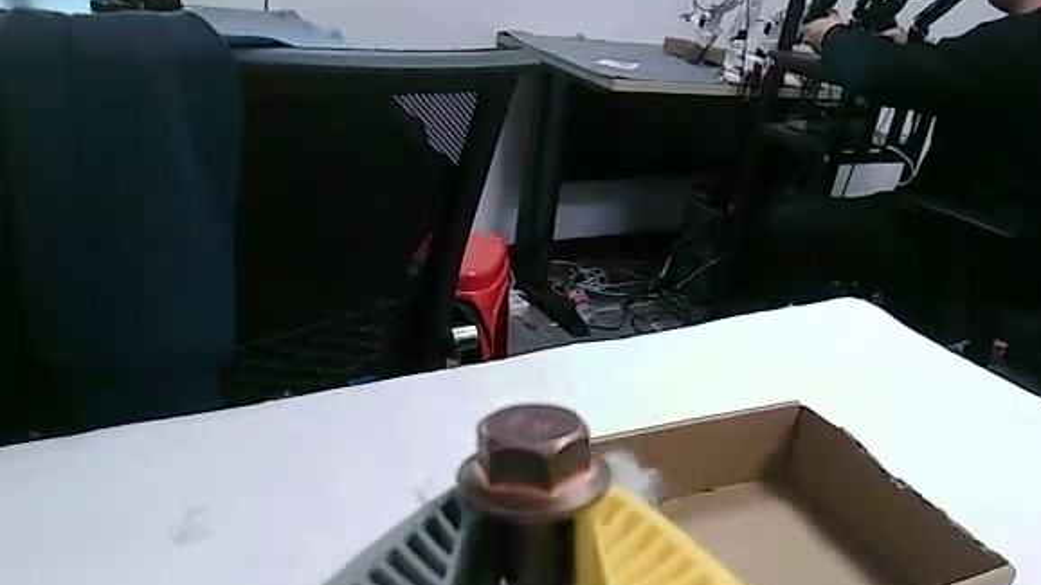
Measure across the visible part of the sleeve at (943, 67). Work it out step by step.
True size ≈ 38.1 cm
Opposite edges: (828, 70), (1013, 66)
Size in the image = √((1013 - 828)² + (70 - 66)²) = 185 px
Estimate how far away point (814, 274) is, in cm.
186.8
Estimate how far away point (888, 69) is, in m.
1.595
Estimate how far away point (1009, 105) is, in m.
1.469
